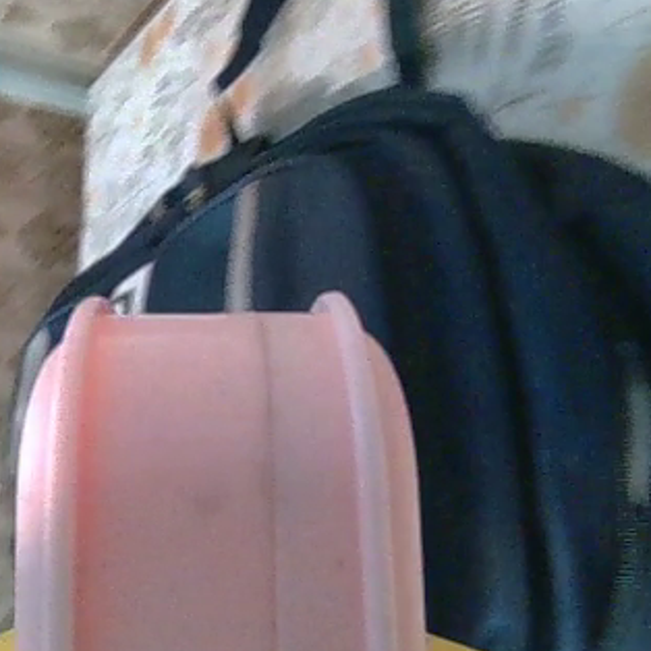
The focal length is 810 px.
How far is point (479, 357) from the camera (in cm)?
25.9
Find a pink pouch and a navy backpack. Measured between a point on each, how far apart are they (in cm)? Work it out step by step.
Pink pouch: at (212, 542), depth ≈ 6.1 cm
Navy backpack: at (533, 376), depth ≈ 25.0 cm
Gap across the image ≈ 10.1 cm
Depth gap = 25.0 − 6.1 = 18.9 cm
Total distance = √(gap across the image² + depth gap²) = √(10.1² + 18.9²) = 21.4 cm
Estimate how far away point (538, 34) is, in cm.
35.2
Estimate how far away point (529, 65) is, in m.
0.354
